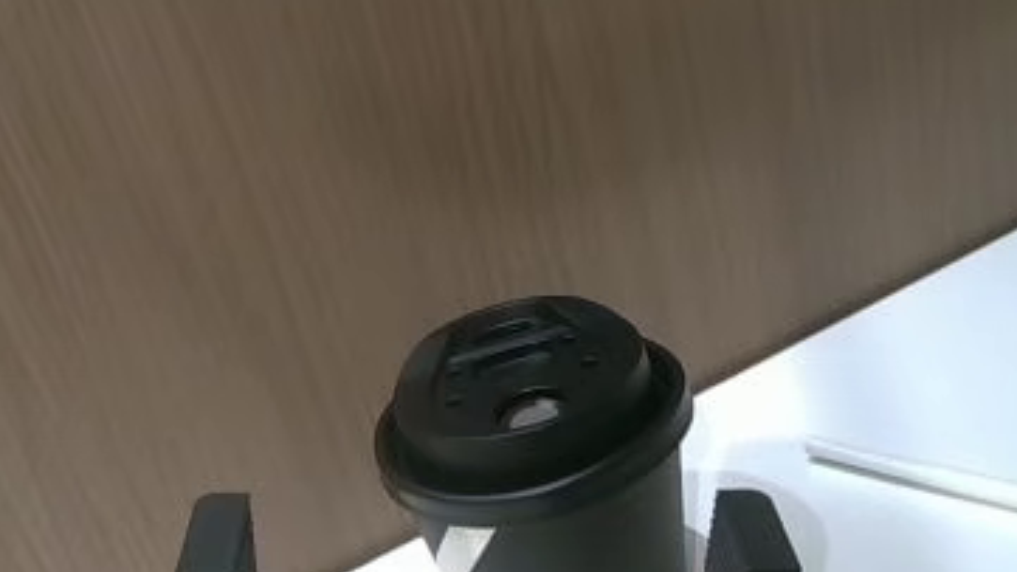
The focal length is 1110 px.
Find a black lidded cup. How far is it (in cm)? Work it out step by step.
Location: (559, 550)
Opposite edges: (407, 510), (683, 510)
Apparent size = 683 − 407 = 276 px
Physical size ≈ 7.8 cm
Distance = focal length × physical size ÷ apparent size = 1110 × 7.8 ÷ 276 = 31.4 cm
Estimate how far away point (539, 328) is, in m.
0.323
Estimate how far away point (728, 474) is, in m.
0.415
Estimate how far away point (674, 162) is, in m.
0.435
